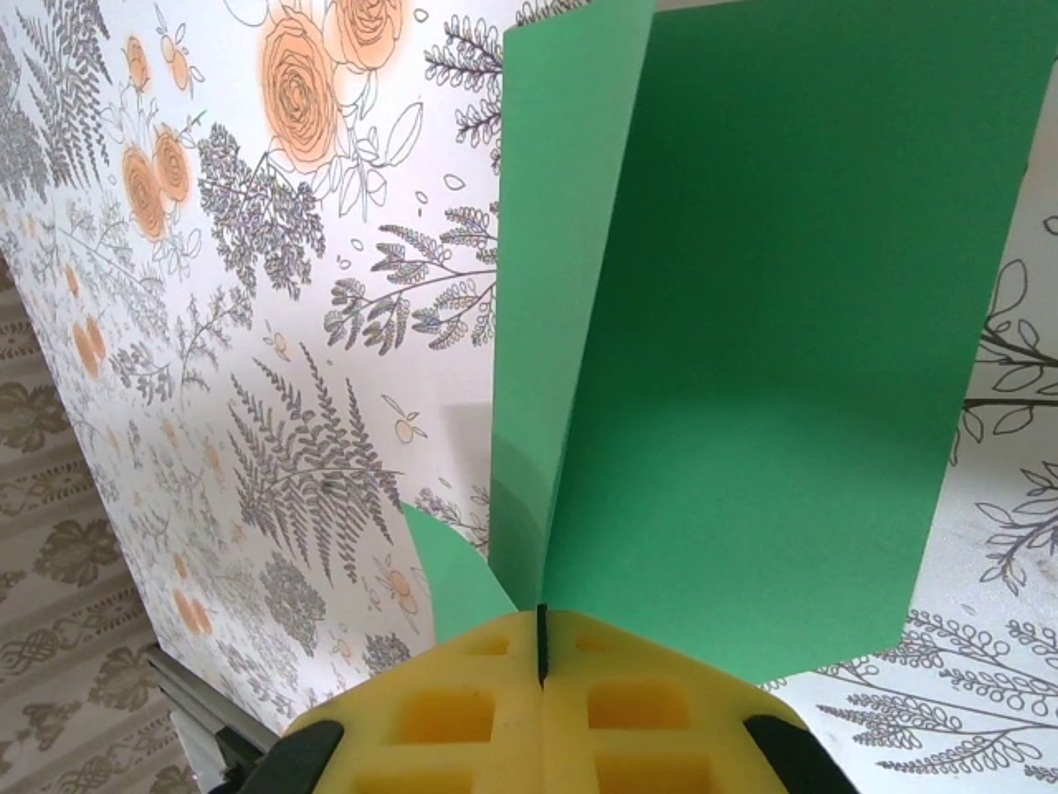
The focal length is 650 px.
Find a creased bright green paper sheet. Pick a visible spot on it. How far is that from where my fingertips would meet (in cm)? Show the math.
Where the fingertips would meet: pixel (542, 642), depth: about 9.3 cm
Creased bright green paper sheet: pixel (769, 248), depth: about 9.5 cm
Forward = object depth - fingertip depth = 9.5 - 9.3 = 0.2 cm
Right of the fingertips: about 3.4 cm
Down from the fingertips: about -5.7 cm
Distance = sqrt(forward^2 + right^2 + down^2) = sqrt(0.2^2 + 3.4^2 + (-5.7)^2) = 6.6 cm
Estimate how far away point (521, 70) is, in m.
0.12
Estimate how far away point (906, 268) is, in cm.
9.1
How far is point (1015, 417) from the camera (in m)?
0.09
